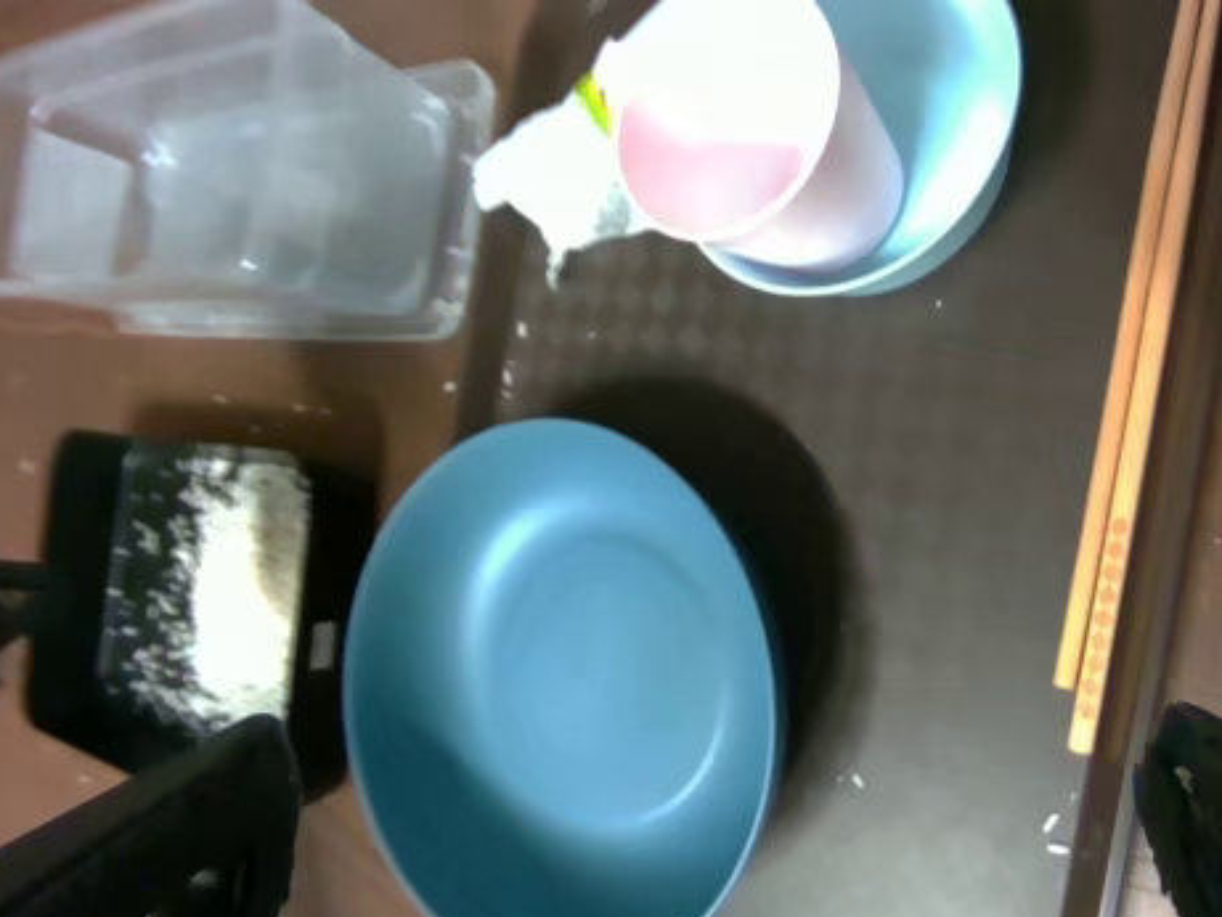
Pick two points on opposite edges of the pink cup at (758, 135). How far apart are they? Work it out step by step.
Physical span: about 8.2 cm
Opposite edges: (616, 135), (886, 135)
Span in the image = 886 - 616 = 270 px
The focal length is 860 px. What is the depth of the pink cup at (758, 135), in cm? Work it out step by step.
Depth = focal length * physical span / span in the image = 860 * 8.2 / 270 = 26.1 cm
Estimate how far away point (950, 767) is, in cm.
28.4
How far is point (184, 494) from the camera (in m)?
0.526
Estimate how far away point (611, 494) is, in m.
0.349
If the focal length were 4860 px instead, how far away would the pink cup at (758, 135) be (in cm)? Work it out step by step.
Depth = focal length * physical span / span in the image = 4860 * 8.2 / 270 = 147.6 cm
